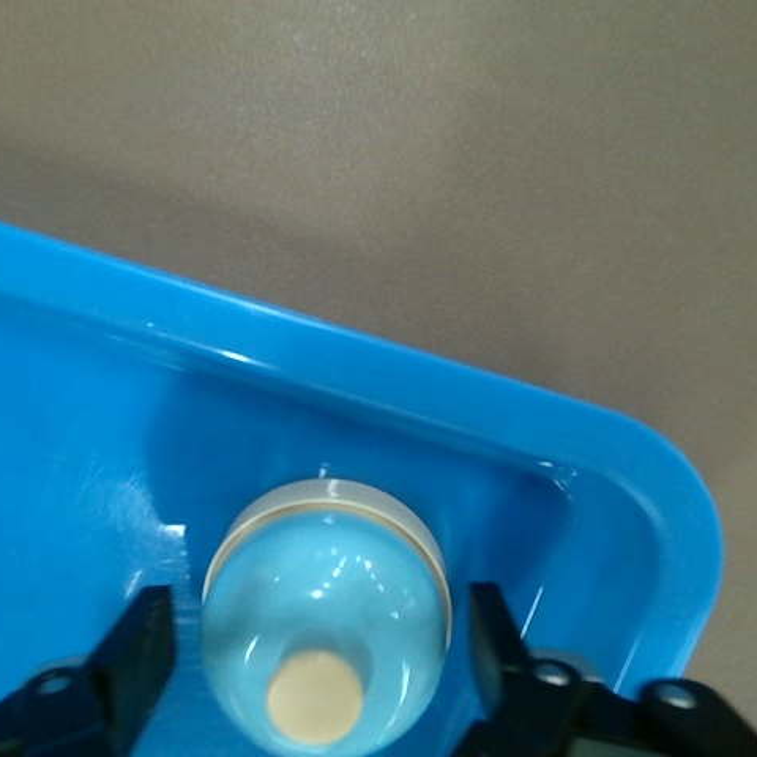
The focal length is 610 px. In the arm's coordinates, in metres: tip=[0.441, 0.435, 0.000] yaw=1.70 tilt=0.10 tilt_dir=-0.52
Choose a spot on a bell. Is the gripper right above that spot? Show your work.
Bell: at (327, 606)
Going straight down, the gripper lands at: (319, 603)
Gap right in the image ≈ 0.005 m
Gap up in the image ≈ 0.018 m
Image right, in the arm's axes = (cos(yaw), sin(yaw)) = (cos(1.70), sin(1.70)) = (-0.129, 0.992)
Image up, in the arm's axes = (-sin(yaw), cos(yaw)) = (-0.992, -0.129)
Move = gap right × image right + gap up × image up = 0.005 × (-0.129, 0.992) + 0.018 × (-0.992, -0.129) = (-0.019, 0.003) m
Target = tip + move = (0.441, 0.435) + (-0.019, 0.003) = (0.422, 0.438) m
Length of the move = √((-0.019)² + 0.003²) = 0.019 m
Lined up (within 0.02 m)? 0.019 < 0.02, so yes
